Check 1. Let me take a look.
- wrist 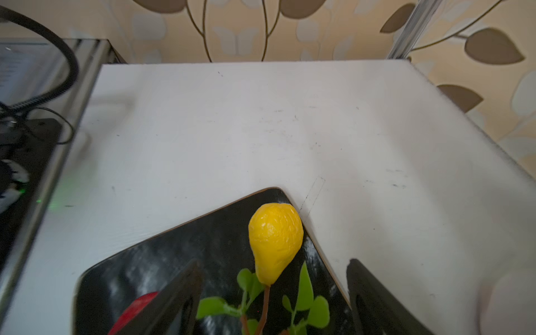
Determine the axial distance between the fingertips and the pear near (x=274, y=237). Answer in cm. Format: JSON {"value_cm": 5.2}
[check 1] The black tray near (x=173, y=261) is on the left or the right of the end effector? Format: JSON {"value": "left"}
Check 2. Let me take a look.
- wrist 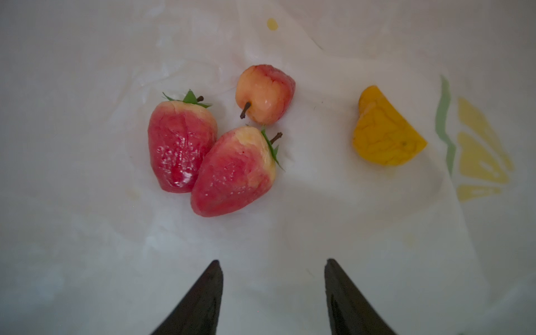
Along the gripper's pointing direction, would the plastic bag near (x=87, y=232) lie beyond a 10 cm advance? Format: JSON {"value": false}
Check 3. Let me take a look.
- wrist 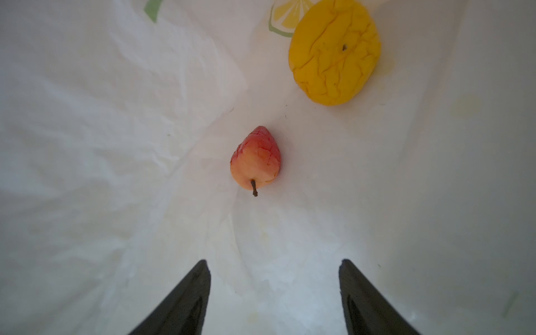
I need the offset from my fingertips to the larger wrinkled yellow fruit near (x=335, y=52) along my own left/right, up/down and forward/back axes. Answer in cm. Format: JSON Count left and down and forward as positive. {"left_cm": -4.5, "down_cm": -9.3, "forward_cm": 8.8}
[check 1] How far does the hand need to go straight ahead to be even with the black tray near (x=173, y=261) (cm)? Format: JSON {"value_cm": 5.8}
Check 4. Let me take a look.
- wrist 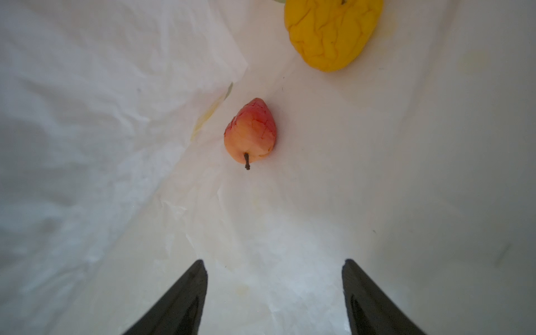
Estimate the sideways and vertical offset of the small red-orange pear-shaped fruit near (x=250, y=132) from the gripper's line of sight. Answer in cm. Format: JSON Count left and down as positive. {"left_cm": 1.9, "down_cm": -3.3}
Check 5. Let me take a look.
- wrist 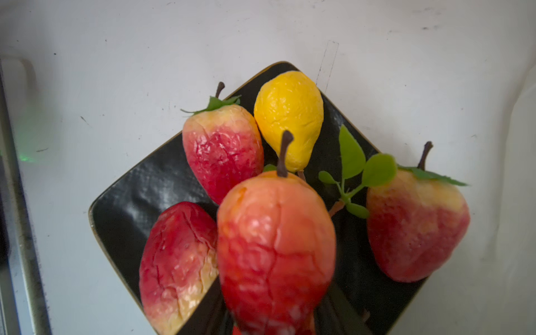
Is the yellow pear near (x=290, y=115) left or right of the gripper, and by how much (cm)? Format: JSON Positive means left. {"left_cm": -1.2}
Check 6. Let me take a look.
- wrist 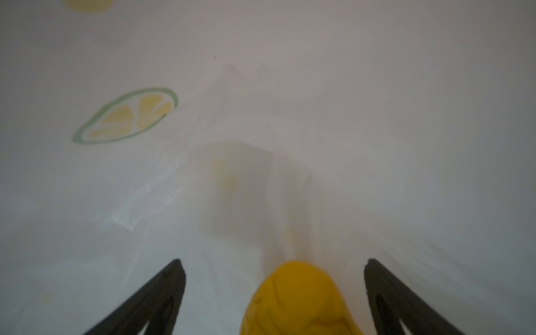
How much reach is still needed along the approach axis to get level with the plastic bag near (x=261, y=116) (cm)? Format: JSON {"value_cm": 14.6}
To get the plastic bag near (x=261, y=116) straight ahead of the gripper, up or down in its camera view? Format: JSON {"value": "up"}
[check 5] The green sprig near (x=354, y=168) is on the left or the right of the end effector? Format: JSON {"value": "right"}
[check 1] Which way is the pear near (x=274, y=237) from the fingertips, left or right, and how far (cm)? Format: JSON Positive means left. {"left_cm": -0.2}
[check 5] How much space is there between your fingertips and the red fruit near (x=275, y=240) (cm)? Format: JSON {"value_cm": 4.2}
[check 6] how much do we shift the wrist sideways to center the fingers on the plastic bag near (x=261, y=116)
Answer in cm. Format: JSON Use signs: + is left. {"left_cm": 1.1}
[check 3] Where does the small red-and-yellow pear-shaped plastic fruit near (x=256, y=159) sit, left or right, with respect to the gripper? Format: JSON {"value": "left"}
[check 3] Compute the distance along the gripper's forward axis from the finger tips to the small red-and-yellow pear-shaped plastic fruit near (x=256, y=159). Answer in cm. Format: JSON {"value_cm": 10.4}
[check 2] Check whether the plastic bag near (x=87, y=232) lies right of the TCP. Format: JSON {"value": false}
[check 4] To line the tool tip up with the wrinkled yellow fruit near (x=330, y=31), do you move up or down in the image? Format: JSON {"value": "up"}
